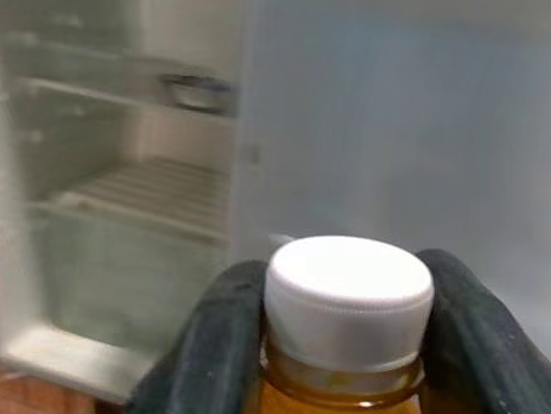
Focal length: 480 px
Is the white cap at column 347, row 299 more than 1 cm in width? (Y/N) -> Y
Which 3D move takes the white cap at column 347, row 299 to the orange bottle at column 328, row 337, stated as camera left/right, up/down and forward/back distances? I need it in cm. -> left: 0.3, down: 0.6 and forward: 0.2
